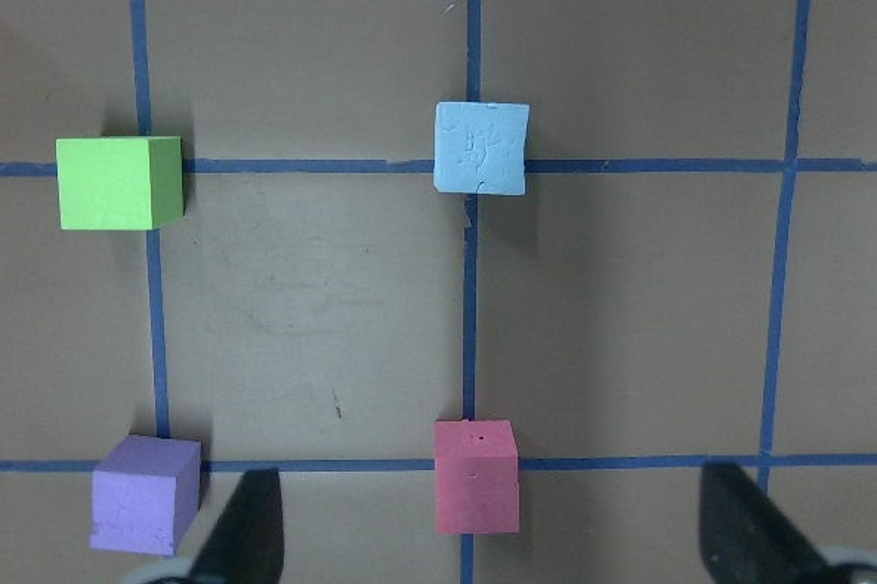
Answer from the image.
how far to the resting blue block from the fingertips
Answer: 31.5 centimetres
